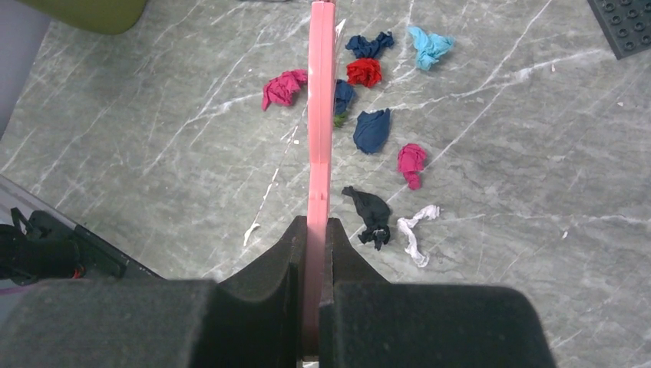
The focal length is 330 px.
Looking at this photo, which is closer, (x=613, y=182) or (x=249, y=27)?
(x=613, y=182)

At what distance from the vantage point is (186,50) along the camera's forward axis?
0.50 metres

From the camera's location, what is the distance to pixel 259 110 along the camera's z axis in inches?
18.13

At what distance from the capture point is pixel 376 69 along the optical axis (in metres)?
0.40

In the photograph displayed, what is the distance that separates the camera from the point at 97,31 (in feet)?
1.72

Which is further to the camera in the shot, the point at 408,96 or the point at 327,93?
the point at 408,96

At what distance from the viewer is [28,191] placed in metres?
0.55

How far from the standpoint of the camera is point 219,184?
46.6cm

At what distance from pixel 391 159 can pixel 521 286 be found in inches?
7.92

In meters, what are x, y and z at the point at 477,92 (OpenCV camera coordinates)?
(0.172, -0.107, 0.393)

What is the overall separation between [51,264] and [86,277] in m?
0.06

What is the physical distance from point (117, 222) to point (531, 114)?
0.58m

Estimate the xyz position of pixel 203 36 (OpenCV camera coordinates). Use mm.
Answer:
(-192, -218, 494)

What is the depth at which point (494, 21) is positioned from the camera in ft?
1.29

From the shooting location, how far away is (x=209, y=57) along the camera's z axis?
0.49 meters

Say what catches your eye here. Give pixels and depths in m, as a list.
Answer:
- dark studded baseplate [625, 23]: 0.356 m

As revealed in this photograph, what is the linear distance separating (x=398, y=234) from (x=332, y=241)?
305 millimetres

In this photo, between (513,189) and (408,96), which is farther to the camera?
(408,96)
